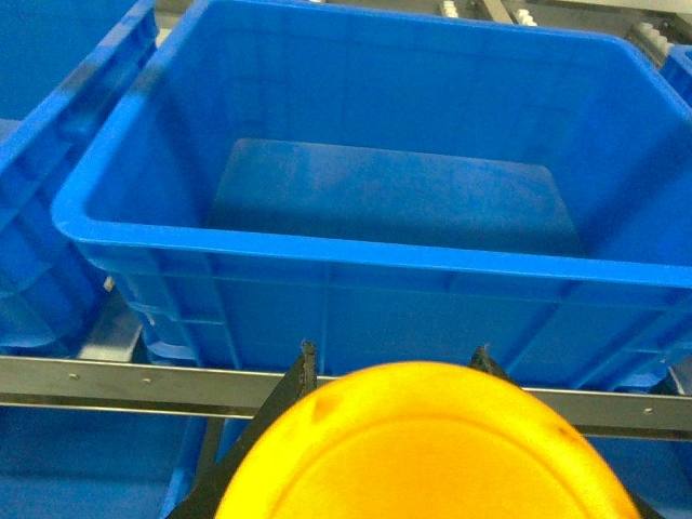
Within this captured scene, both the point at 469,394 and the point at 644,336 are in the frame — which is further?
the point at 644,336

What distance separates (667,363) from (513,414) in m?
0.304

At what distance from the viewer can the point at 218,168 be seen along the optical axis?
1.519 feet

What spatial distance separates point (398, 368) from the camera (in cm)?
8.5

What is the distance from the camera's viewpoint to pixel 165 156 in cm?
31.8

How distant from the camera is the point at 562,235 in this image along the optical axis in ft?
1.570

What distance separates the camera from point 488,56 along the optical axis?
0.442 meters

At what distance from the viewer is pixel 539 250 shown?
46.3cm

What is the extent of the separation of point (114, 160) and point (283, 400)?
22.1 centimetres

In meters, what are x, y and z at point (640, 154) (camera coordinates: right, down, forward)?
(0.270, -0.108, 0.402)

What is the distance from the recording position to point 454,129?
0.511 meters

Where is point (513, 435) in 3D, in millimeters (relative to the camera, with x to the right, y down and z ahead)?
(28, 28, 74)

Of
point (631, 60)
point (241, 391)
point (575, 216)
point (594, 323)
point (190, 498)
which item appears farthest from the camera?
point (575, 216)

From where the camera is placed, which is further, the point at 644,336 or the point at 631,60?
the point at 631,60

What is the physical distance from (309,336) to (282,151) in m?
0.308

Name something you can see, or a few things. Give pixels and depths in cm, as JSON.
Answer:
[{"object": "steel shelf rail", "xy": [109, 380], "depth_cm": 32.1}, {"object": "yellow button", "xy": [422, 455], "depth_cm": 6.9}]

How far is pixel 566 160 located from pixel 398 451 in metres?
0.539

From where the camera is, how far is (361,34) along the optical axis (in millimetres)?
427
